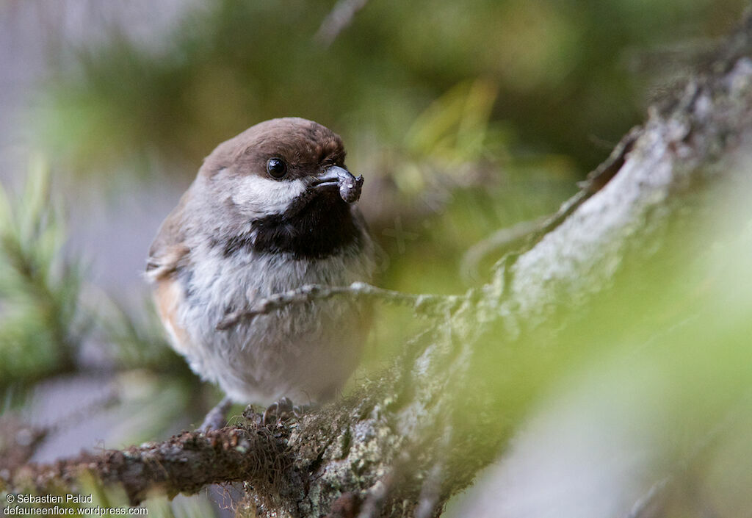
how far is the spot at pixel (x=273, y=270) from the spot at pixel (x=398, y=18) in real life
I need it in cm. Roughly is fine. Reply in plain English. Straight-line distance, the spot at pixel (x=398, y=18) to the spot at pixel (x=273, y=270): 9 centimetres.
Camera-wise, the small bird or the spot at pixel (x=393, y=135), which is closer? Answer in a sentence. Comparing how far the small bird and the spot at pixel (x=393, y=135) are from the camera, the nearer is the small bird.
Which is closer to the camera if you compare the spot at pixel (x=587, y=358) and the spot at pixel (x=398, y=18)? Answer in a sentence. Comparing the spot at pixel (x=587, y=358) and the spot at pixel (x=398, y=18), the smaller distance from the camera belongs to the spot at pixel (x=587, y=358).
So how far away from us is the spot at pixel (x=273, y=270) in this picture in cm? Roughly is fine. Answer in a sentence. The distance between the camera and the spot at pixel (x=273, y=270) comes out to 25 centimetres.
